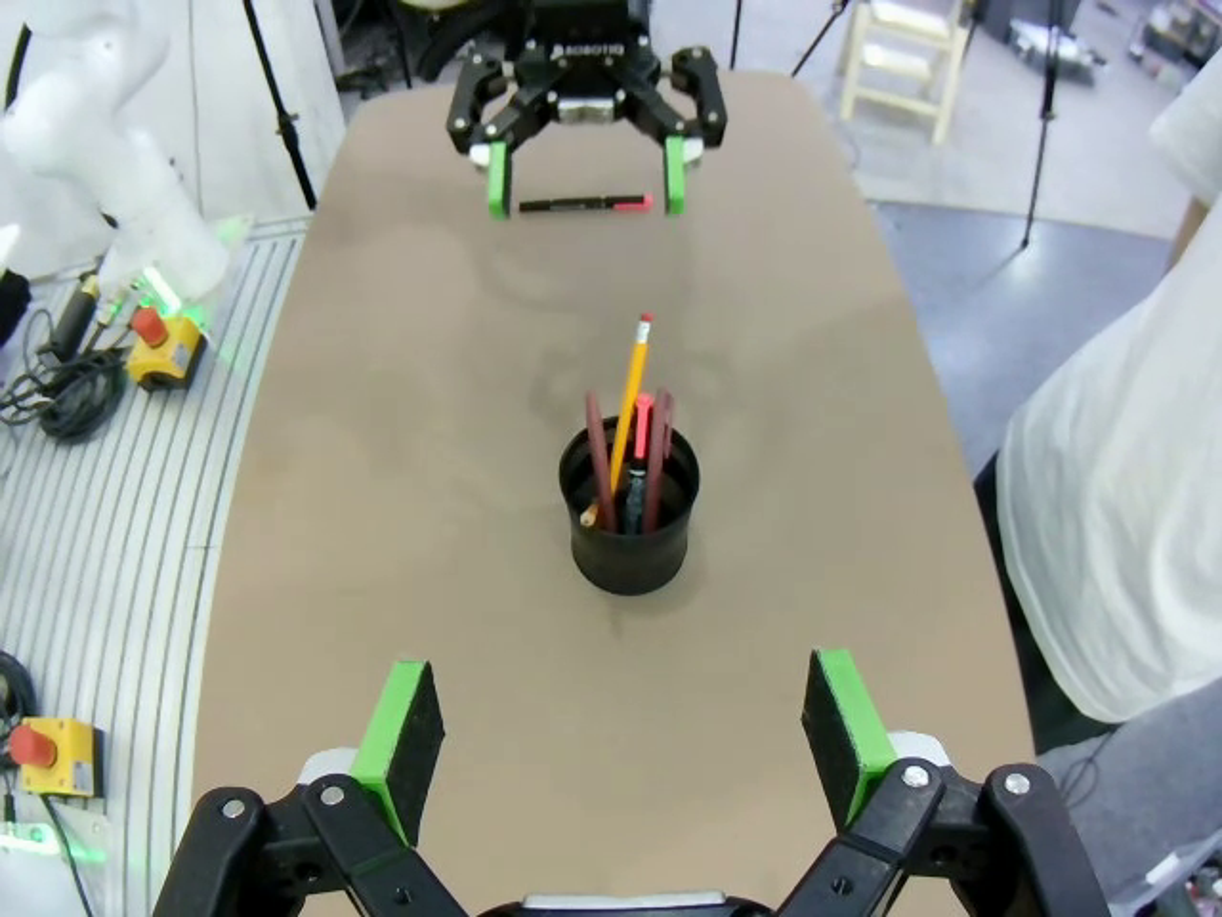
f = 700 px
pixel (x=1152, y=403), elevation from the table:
11.9 cm.
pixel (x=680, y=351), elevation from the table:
0.0 cm.
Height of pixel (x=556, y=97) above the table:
25.2 cm.
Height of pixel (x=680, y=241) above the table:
0.0 cm.
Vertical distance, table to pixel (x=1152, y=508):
7.4 cm.
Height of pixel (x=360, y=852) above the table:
35.7 cm.
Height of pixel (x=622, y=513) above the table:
5.5 cm.
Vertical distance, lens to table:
45.1 cm.
